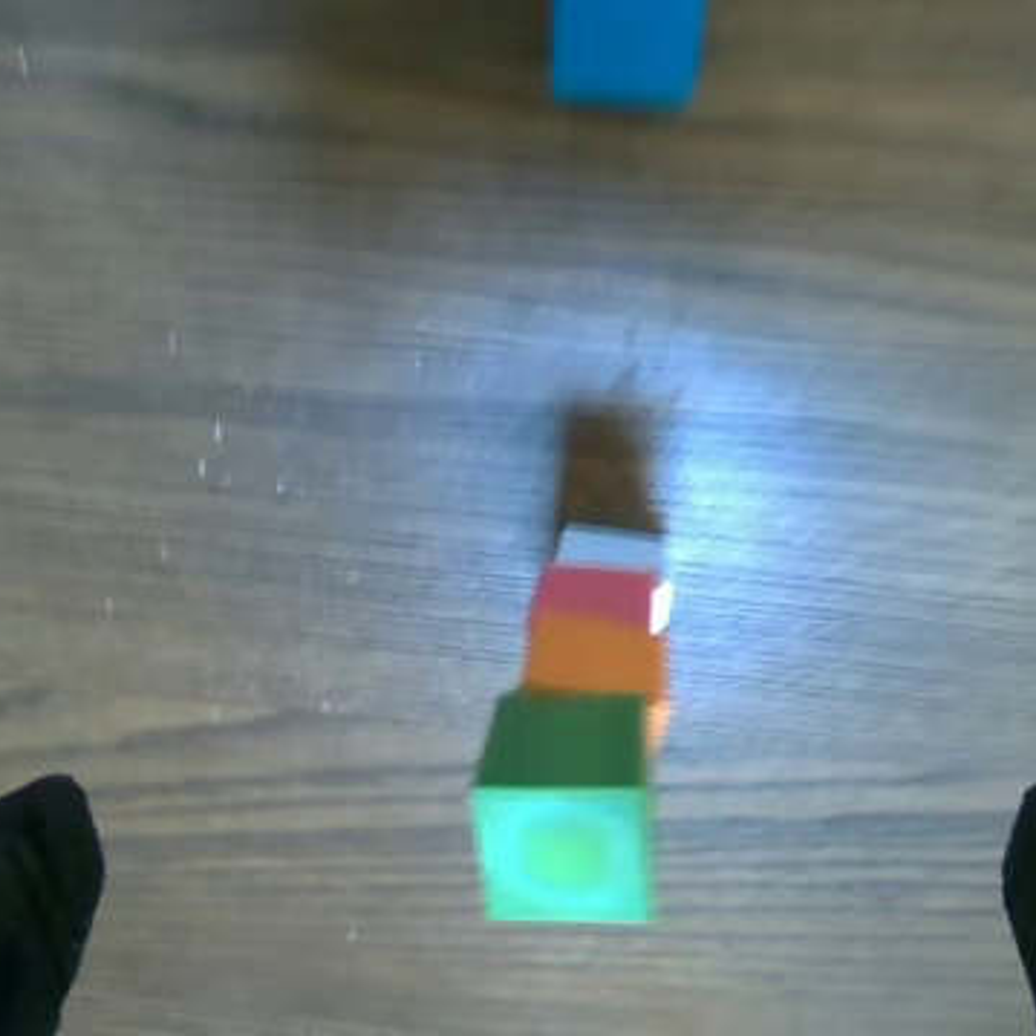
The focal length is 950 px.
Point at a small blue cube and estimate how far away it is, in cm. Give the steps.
Location: (627, 44)
Edges: (549, 54), (702, 54)
Apparent size = 702 - 549 = 153 px
Actual size ≈ 2.8 cm
Depth = focal length * actual size / apparent size = 950 * 2.8 / 153 = 17.4 cm
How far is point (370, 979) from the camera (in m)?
0.302
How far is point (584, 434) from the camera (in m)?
0.227
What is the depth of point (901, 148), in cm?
19.7
